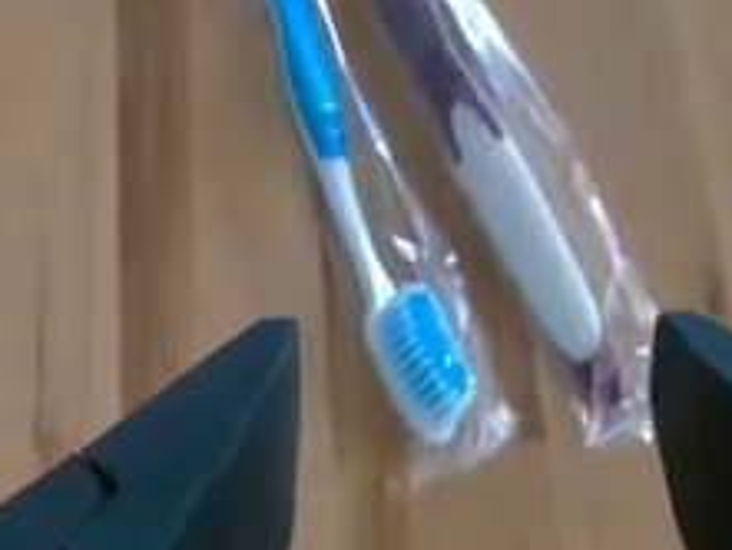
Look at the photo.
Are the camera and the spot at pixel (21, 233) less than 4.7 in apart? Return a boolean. False
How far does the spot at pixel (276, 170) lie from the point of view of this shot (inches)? 9.5 in.
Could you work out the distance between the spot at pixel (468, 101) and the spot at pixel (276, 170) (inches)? 1.8 in.
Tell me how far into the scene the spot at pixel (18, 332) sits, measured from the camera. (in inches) 9.2 in.
